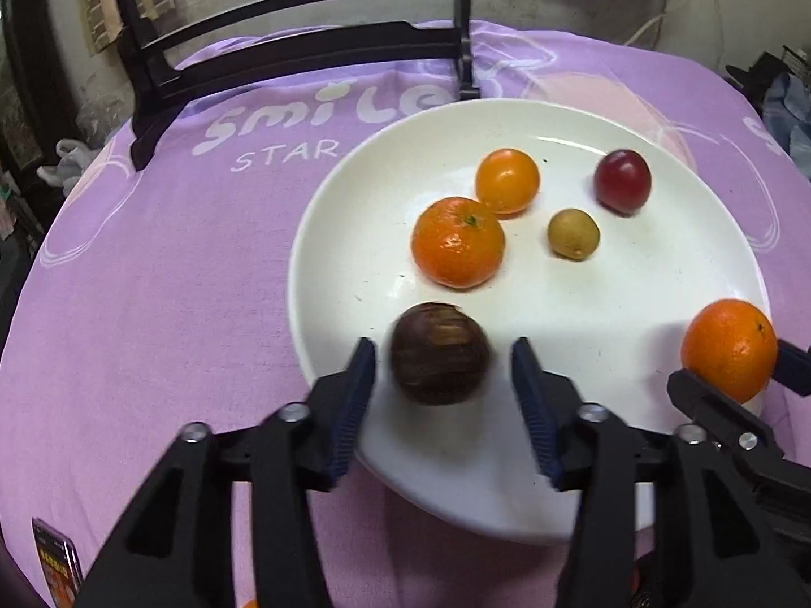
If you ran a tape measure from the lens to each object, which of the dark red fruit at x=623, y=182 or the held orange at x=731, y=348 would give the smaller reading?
the held orange
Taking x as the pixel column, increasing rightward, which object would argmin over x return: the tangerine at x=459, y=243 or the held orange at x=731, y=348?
the tangerine
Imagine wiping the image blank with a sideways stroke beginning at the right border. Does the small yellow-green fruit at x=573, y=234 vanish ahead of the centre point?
yes
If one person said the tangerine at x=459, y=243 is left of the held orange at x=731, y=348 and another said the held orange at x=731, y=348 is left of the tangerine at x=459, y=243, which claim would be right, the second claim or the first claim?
the first claim
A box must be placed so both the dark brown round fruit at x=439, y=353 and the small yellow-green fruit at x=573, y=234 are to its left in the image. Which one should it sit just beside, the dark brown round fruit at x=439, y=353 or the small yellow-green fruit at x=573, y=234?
the small yellow-green fruit
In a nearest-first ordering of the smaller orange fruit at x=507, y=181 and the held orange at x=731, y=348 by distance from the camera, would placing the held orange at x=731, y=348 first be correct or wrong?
correct
